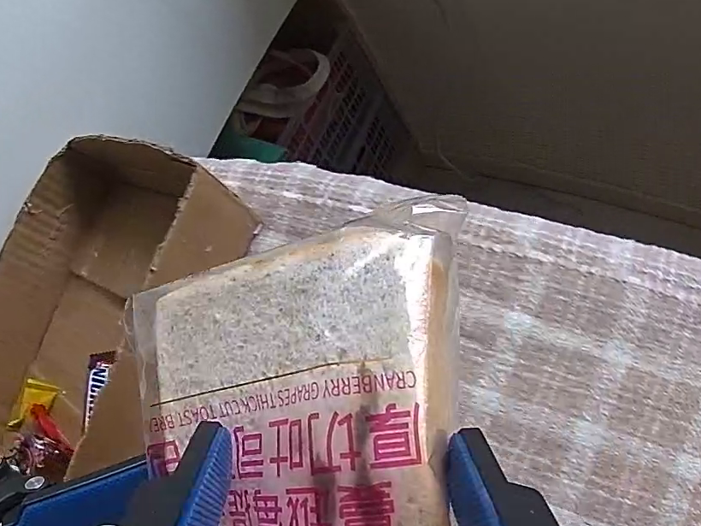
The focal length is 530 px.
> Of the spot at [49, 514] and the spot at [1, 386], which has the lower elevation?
The spot at [1, 386]
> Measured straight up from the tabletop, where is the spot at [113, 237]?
~0.0 inches
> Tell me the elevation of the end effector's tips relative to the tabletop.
~4.2 inches
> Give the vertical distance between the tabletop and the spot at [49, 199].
~1.7 inches
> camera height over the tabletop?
~9.1 inches
